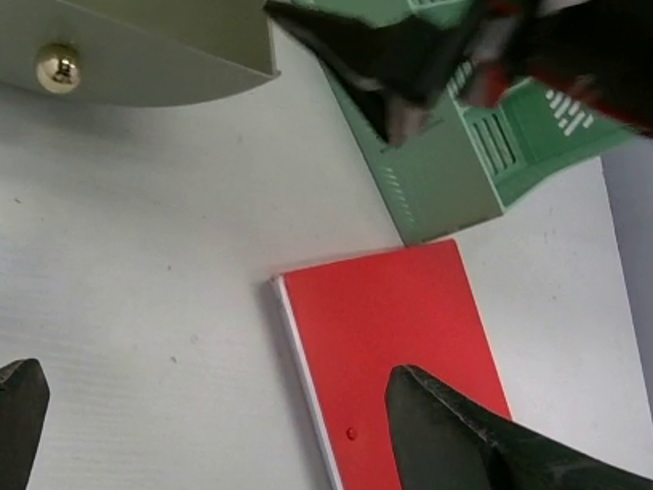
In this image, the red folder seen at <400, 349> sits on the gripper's right.
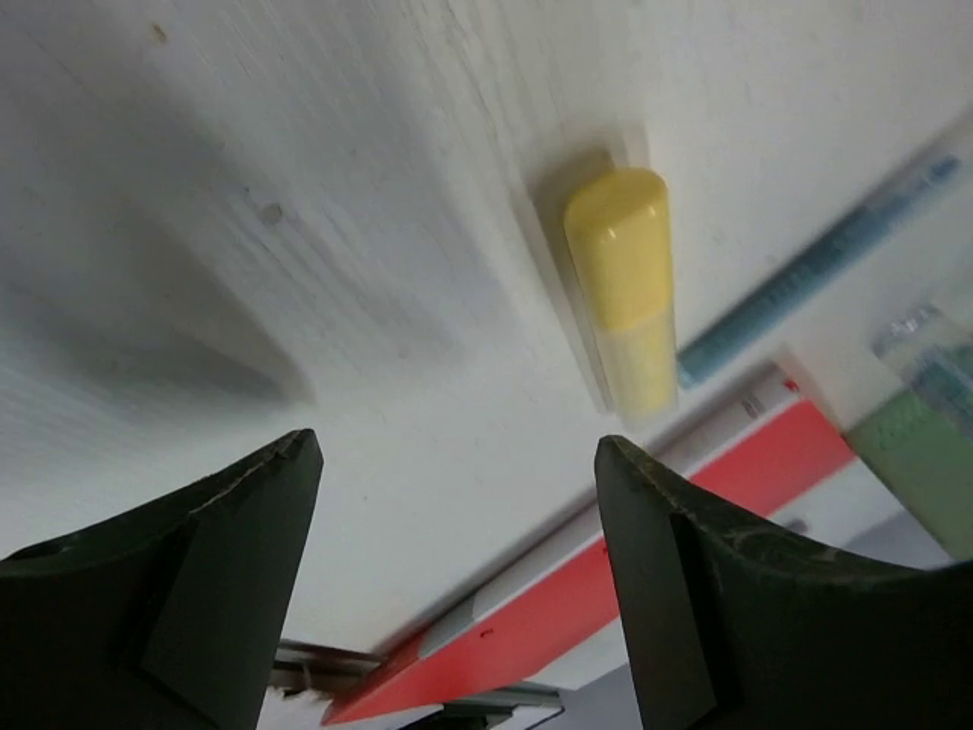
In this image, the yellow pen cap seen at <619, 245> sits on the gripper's right.
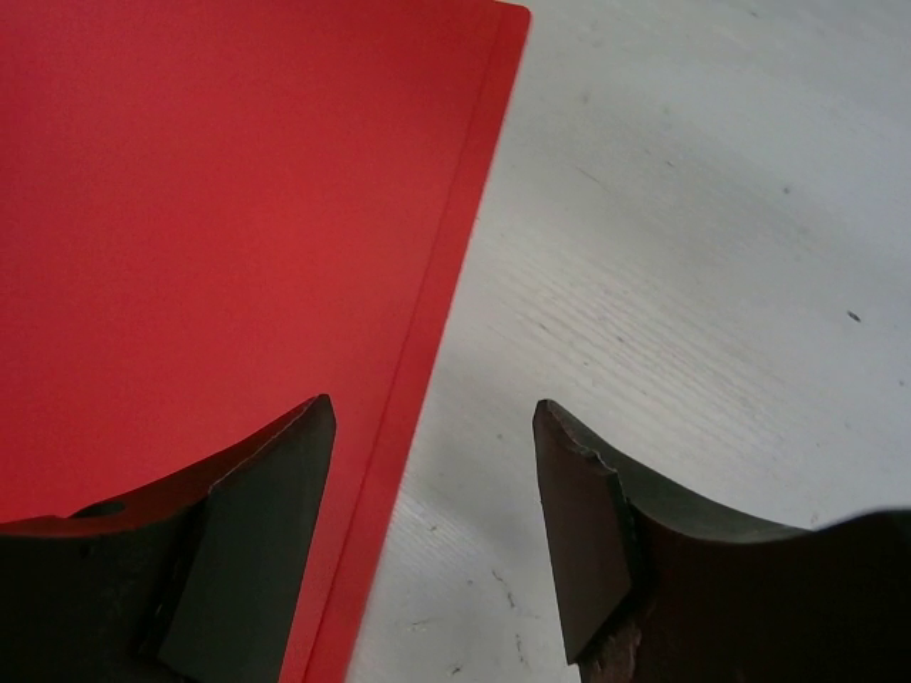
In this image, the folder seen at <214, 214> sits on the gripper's left.
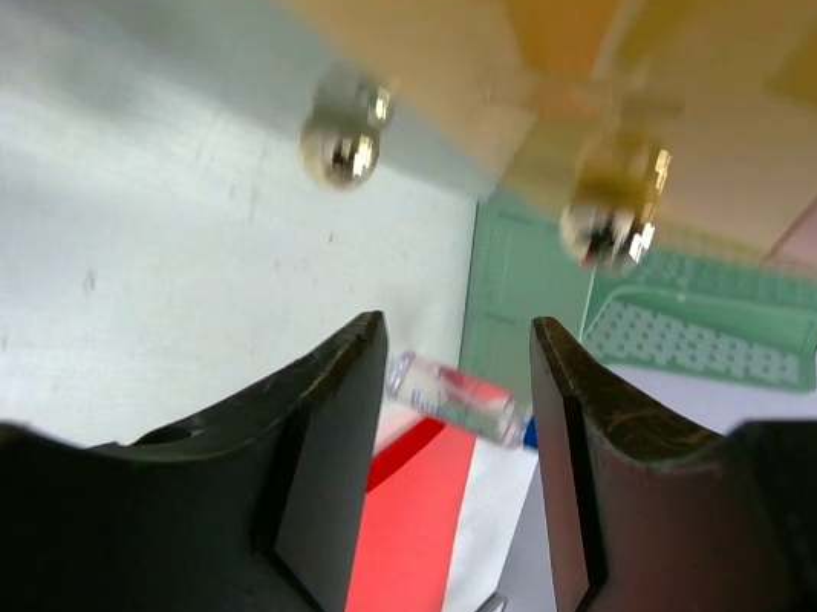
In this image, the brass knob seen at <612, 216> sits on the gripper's right.
